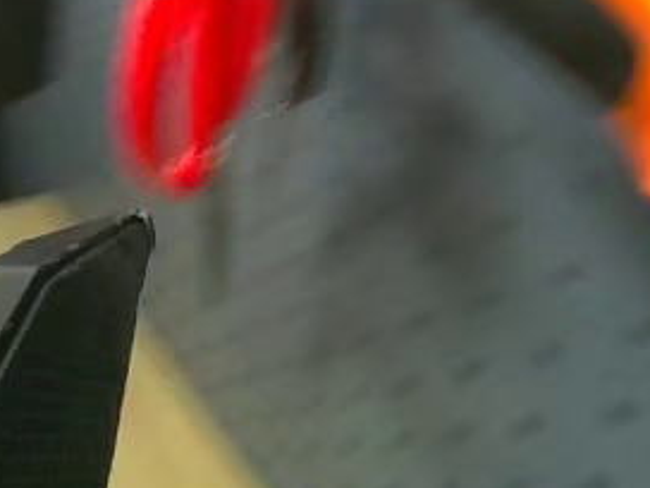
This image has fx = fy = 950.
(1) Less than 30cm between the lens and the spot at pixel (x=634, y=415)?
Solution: yes
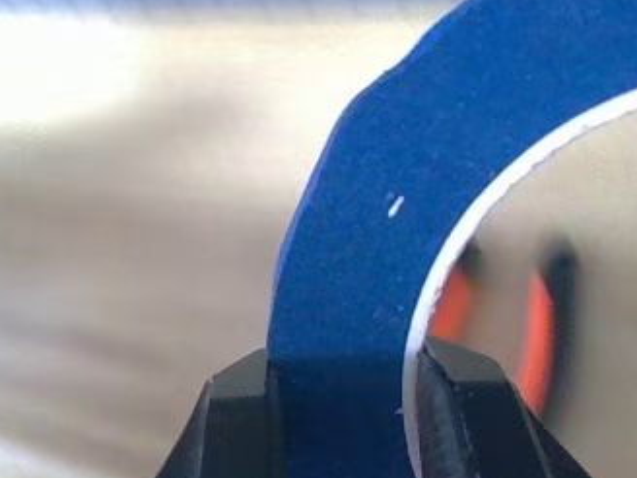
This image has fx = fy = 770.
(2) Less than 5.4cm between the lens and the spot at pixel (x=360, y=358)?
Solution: no
